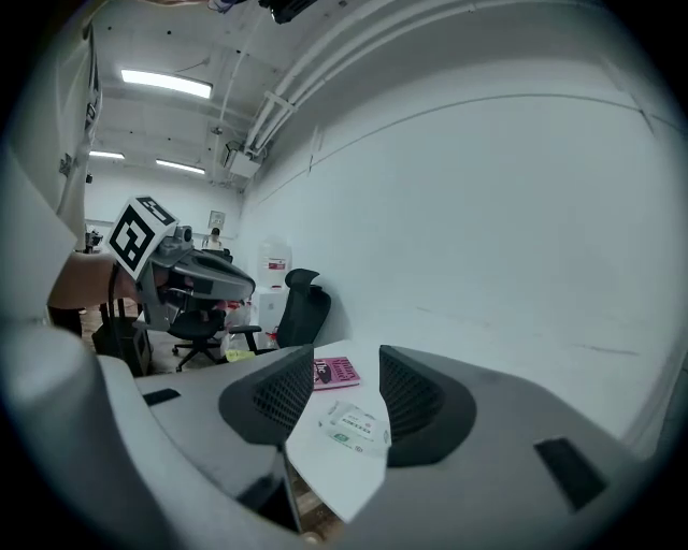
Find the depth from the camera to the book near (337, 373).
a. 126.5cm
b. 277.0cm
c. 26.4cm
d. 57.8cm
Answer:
d.
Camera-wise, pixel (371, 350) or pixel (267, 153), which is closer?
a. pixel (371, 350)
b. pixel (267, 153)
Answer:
a.
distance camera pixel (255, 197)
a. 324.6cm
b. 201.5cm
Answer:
a.
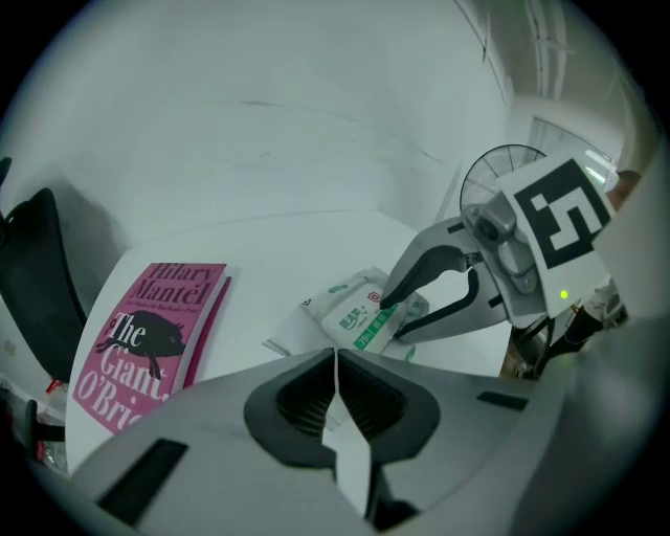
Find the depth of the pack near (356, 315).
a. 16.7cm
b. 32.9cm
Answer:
a.
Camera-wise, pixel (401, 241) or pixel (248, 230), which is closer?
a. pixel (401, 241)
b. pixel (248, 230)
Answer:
b.
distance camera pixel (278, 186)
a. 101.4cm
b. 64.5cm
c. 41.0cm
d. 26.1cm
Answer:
c.
